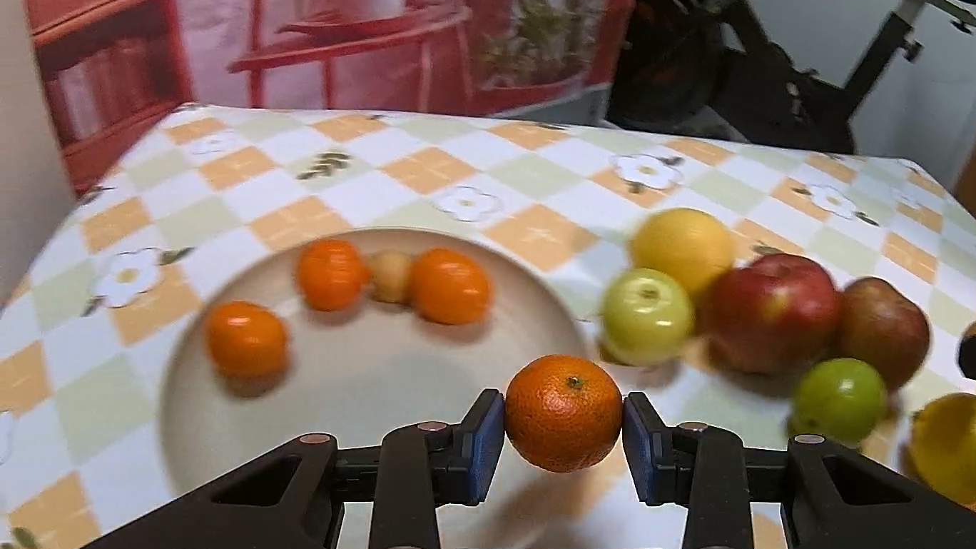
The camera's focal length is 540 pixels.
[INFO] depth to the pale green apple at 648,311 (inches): 9.7
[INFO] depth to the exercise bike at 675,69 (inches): 51.5
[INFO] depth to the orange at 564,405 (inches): 5.6
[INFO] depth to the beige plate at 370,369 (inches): 9.4
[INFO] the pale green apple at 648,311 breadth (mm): 47
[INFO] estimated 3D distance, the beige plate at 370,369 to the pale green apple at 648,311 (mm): 133
